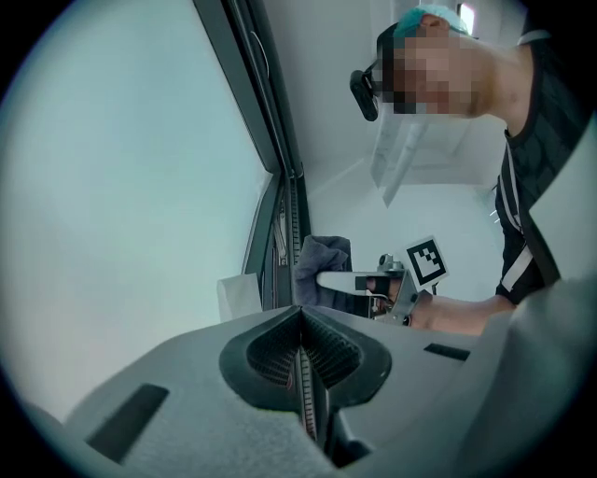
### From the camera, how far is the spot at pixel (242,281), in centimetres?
28cm

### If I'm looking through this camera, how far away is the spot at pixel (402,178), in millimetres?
866mm

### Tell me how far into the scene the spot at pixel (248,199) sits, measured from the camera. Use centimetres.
37cm

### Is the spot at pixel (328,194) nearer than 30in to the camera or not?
yes

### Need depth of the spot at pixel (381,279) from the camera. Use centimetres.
17cm

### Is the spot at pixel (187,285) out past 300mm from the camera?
no

